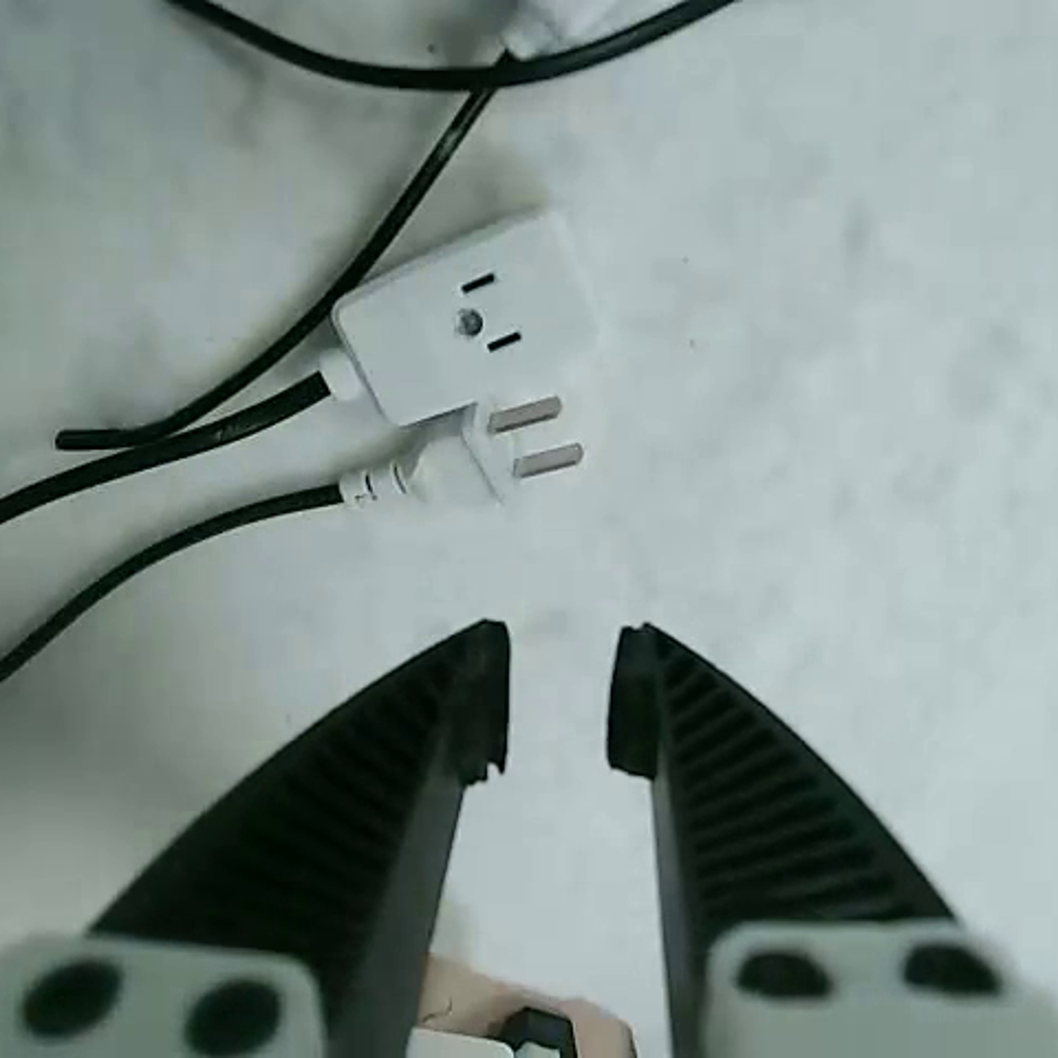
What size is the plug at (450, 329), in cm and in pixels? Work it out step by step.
Actual span ≈ 5.5 cm
Edge pixels: (325, 380), (581, 278)
Span in the image = √((581 − 325)² + (380 − 278)²) = 276 px
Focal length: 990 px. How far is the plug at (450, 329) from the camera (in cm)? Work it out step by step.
Depth = focal length × actual span / span in the image = 990 × 5.5 / 276 = 19.7 cm
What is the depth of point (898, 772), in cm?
24.9
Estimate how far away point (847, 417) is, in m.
0.22
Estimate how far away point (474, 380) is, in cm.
19.6
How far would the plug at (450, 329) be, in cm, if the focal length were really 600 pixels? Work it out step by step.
Depth = focal length × actual span / span in the image = 600 × 5.5 / 276 = 12.0 cm
